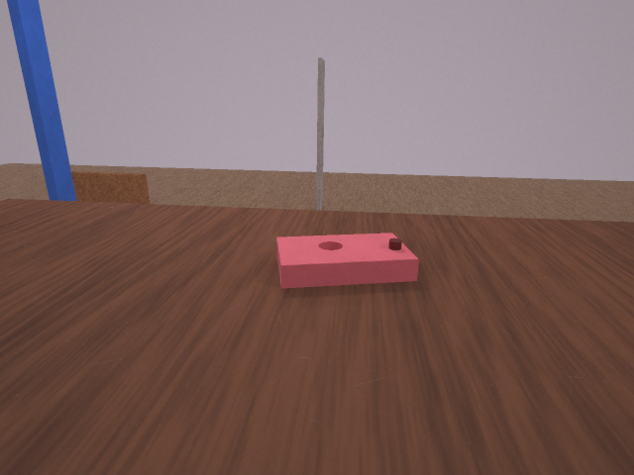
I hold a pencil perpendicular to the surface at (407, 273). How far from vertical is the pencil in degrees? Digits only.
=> 90
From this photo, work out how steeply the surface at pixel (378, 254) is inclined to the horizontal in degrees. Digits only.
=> 0
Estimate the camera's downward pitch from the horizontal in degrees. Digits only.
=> 19
